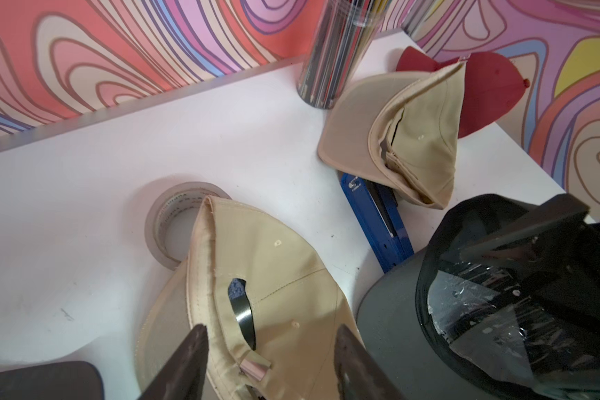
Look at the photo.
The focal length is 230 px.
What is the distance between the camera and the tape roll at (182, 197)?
0.271 m
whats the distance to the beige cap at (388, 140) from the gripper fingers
0.336 m
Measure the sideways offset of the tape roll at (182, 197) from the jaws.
Left: 0.099 m
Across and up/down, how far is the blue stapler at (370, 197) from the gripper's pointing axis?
Right: 0.145 m and down: 0.054 m
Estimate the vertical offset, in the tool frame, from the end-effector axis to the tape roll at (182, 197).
Down: 0.027 m
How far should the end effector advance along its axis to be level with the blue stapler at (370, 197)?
0.239 m
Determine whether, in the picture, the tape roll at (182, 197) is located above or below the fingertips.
Above
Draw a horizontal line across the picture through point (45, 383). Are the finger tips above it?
Yes
